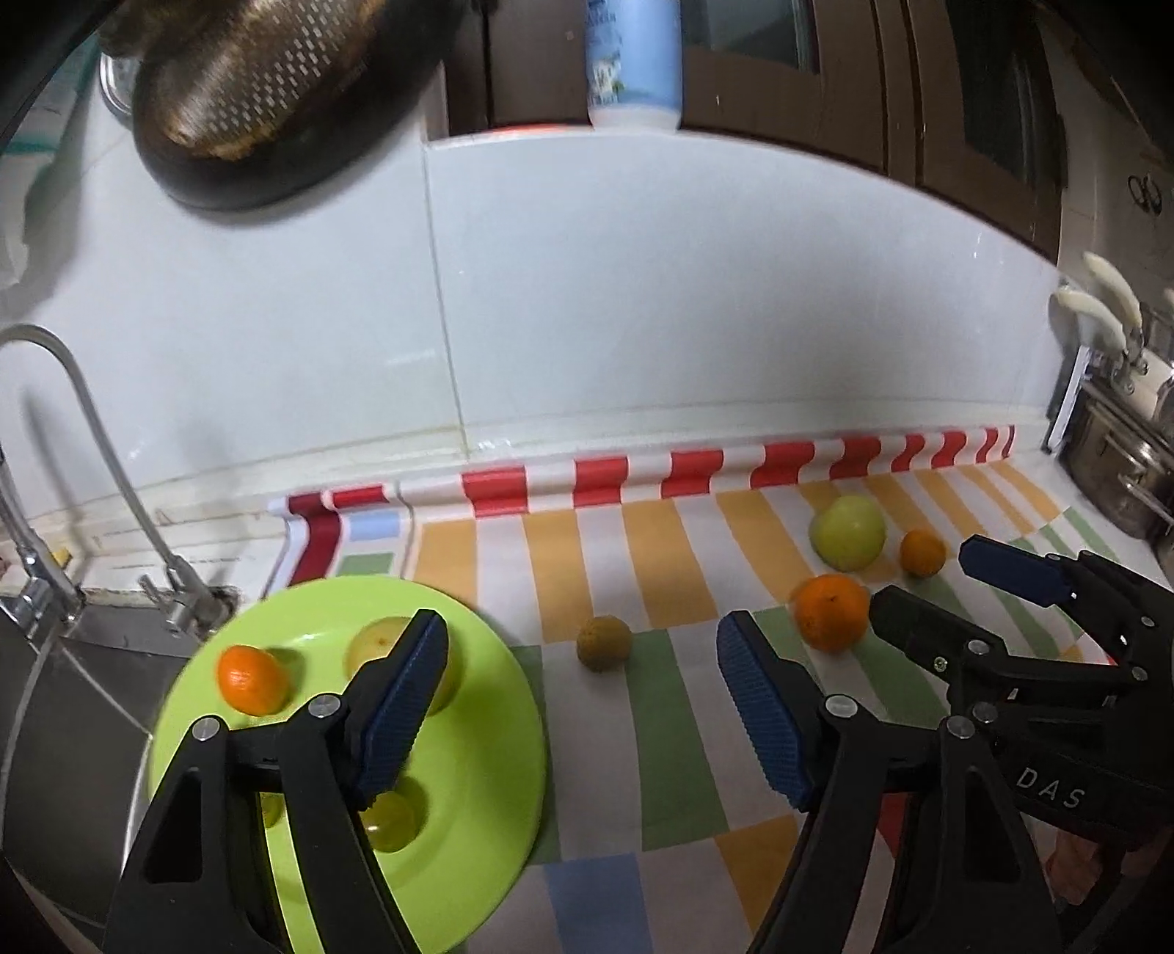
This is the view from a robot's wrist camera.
What depth does the camera see the lime green plate located at <483, 764> at? Use a full sentence. Not visible? Then just say "N/A". -> The lime green plate located at <483, 764> appears at a camera distance of 16.2cm.
Please report the distance between the lens and the small orange located at <251, 678>. Use a full sentence. Not visible? Then just say "N/A". -> The depth of the small orange located at <251, 678> is 16.3cm.
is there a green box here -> No
How much is the width of the brown fruit? Use a full sentence. Not visible? Then just say "N/A". -> The brown fruit is roughly 2.7cm across.
